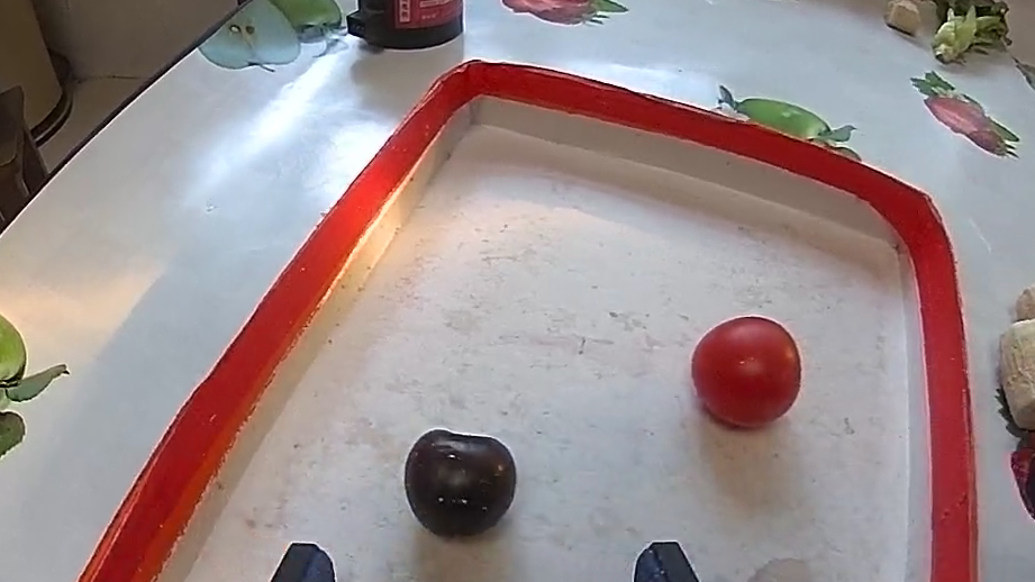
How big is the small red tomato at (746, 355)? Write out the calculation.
Real size: about 3.2 cm
Edge pixels: (746, 316), (746, 427)
Size in the image = 427 - 316 = 111 px
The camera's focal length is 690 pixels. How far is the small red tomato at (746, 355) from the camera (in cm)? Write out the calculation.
Depth = focal length * real size / size in the image = 690 * 3.2 / 111 = 19.9 cm
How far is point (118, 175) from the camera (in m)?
0.248
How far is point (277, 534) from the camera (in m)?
0.177
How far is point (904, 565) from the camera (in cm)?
17.3
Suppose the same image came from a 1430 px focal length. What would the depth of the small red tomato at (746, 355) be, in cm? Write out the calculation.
Depth = focal length * real size / size in the image = 1430 * 3.2 / 111 = 41.2 cm
